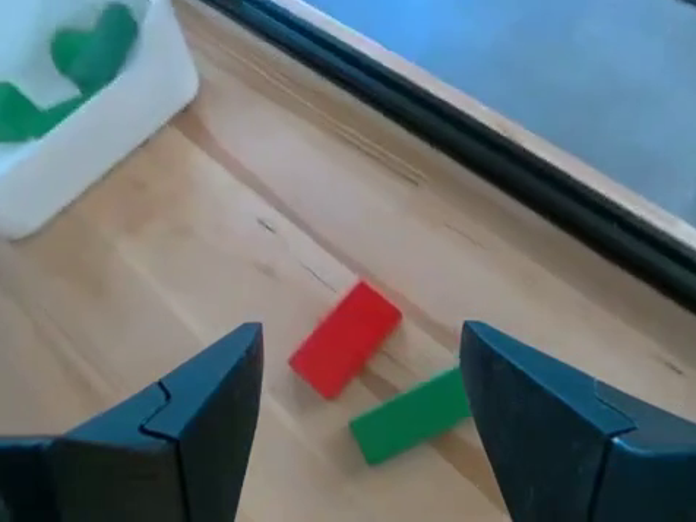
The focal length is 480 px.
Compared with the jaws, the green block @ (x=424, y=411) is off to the right.
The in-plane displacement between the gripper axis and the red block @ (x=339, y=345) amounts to 0 in left and 3 in down.
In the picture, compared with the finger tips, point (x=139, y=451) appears lower.
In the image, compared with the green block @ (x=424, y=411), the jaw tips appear higher.
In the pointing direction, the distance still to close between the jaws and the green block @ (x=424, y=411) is 4 in.
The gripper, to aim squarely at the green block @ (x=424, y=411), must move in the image down.
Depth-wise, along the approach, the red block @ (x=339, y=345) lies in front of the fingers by 5 in.
